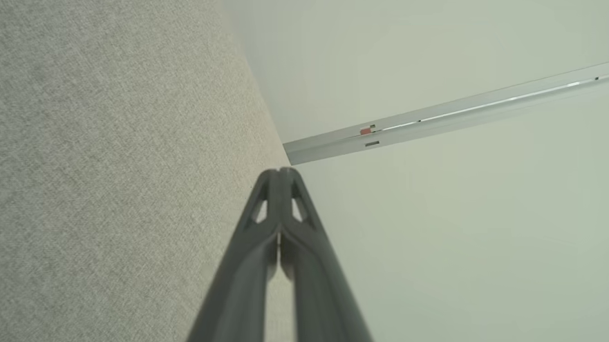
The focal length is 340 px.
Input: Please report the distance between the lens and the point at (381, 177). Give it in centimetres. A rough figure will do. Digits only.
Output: 88
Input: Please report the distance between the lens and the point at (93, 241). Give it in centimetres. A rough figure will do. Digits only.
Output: 16
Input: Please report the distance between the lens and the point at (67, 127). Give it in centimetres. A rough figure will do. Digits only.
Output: 16
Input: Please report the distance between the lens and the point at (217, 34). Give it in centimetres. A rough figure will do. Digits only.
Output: 34
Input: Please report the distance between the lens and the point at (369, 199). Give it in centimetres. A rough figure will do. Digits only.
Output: 92
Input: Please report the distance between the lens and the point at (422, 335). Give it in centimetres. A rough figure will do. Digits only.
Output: 118
